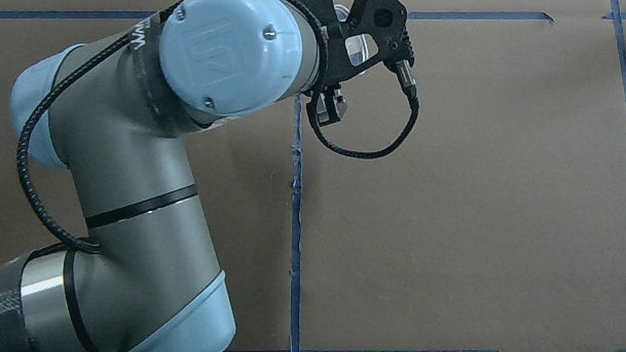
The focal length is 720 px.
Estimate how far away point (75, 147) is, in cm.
46.1
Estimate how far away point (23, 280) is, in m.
0.454
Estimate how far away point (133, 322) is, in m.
0.449
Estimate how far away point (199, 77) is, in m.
0.418
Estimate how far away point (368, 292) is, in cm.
78.2
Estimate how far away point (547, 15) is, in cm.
89.9
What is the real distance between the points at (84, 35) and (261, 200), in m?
0.303
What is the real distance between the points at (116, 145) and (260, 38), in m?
0.121
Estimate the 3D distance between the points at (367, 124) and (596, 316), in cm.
32.5
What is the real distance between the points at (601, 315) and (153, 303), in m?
0.532
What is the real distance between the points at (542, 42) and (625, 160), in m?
0.171
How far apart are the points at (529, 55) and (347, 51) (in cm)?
41.0
